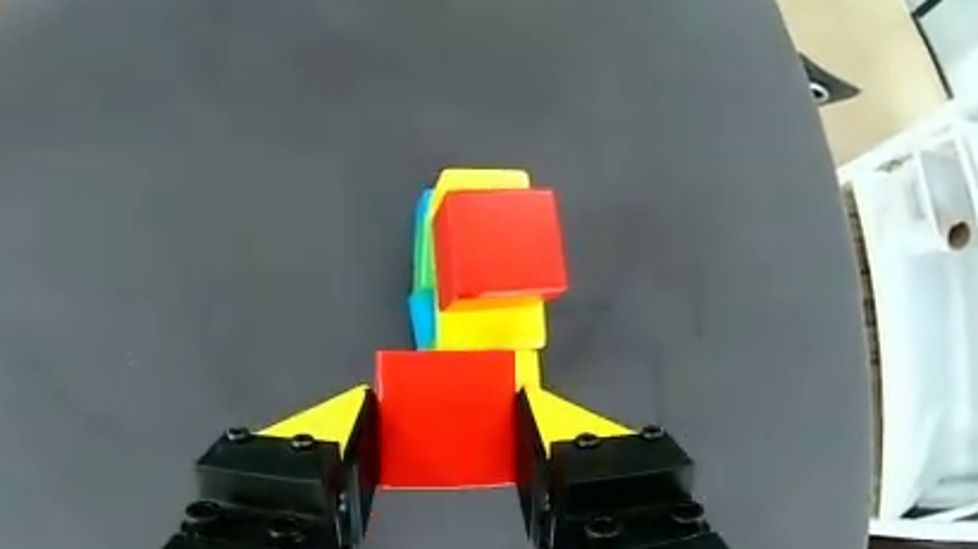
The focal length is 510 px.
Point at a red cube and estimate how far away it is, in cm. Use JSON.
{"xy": [499, 249], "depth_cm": 12.7}
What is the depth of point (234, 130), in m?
0.246
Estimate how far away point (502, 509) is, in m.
0.210
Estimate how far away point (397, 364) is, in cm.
10.7
